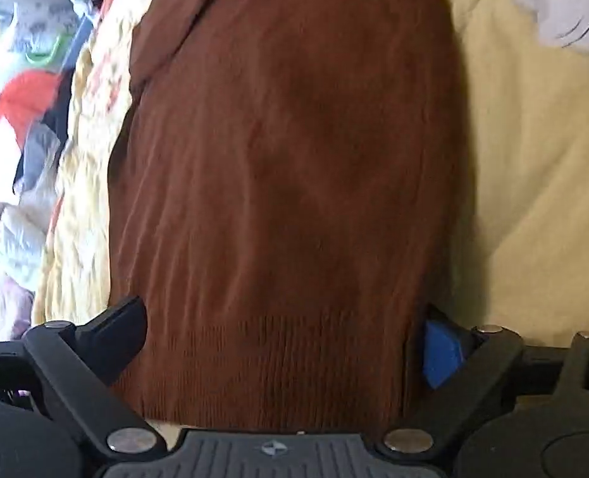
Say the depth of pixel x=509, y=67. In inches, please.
about 5 in
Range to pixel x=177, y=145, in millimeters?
about 344 mm
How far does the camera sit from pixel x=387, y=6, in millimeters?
about 183 mm
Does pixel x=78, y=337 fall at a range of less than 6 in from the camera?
yes
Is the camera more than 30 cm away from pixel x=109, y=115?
yes
